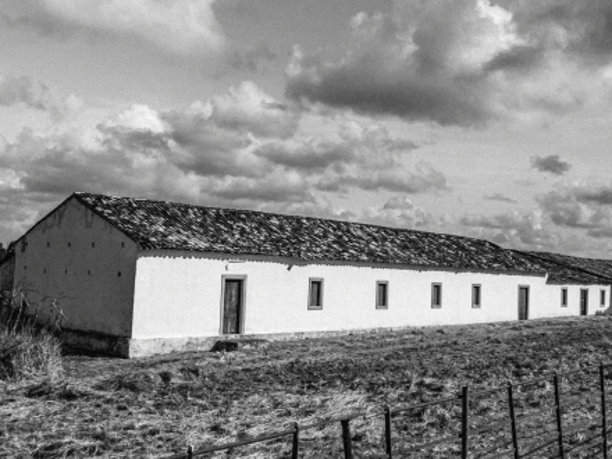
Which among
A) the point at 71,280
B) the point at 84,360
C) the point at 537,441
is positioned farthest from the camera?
the point at 71,280

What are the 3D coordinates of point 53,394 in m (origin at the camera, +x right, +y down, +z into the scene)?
(-4.20, 2.75, 12.62)

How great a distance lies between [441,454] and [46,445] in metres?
4.76

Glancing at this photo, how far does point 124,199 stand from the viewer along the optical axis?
23.3 metres

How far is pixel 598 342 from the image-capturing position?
2123 cm

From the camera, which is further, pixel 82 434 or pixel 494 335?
pixel 494 335

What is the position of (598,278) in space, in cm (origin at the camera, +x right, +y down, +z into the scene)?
(1572, 267, 3848)

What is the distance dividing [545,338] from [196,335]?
11.0 meters

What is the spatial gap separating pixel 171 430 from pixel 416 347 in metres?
11.9

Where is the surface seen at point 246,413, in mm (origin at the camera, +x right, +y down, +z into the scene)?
(-866, 2740, 11033)

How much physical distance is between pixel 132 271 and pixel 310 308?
637cm

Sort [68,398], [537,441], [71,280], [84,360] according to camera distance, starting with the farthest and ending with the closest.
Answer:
[71,280] → [84,360] → [68,398] → [537,441]

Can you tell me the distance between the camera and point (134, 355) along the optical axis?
1954 centimetres

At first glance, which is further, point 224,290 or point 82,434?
point 224,290

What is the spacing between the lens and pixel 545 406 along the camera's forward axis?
10514mm

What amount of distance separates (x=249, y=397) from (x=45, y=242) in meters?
13.7

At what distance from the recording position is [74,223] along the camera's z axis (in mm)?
22347

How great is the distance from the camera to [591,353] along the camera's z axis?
1866cm

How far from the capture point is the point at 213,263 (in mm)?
21194

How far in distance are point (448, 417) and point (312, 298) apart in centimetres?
1420

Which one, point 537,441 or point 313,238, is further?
point 313,238

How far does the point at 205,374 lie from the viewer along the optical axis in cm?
1531

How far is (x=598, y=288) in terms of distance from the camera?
38518 millimetres
